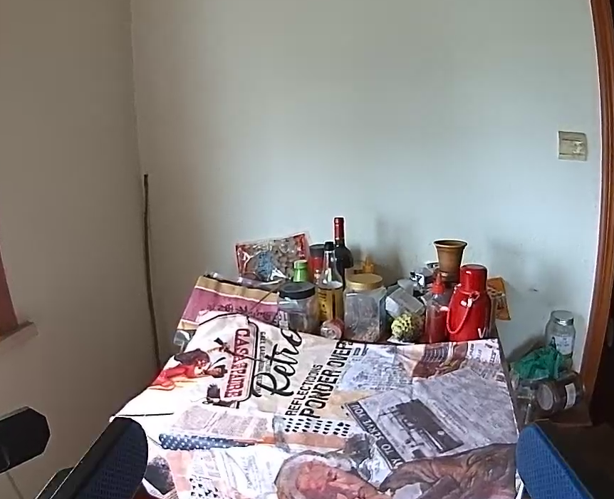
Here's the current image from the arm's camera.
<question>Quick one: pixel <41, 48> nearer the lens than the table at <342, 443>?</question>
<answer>no</answer>
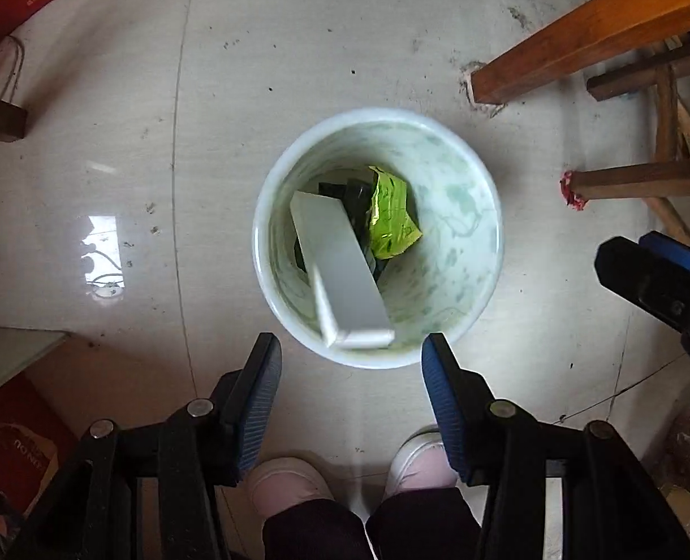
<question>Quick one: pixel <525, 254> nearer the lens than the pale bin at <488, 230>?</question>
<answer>no</answer>
